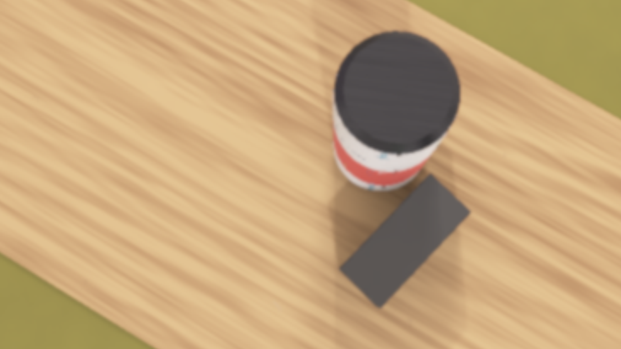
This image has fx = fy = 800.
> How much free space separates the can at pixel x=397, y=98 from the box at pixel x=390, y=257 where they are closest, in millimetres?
6 mm
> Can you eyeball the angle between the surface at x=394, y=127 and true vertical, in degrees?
90 degrees
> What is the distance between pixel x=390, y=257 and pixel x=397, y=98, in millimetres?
110 mm
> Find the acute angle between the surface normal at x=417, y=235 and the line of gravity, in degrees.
0 degrees
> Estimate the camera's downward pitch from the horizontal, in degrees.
82 degrees
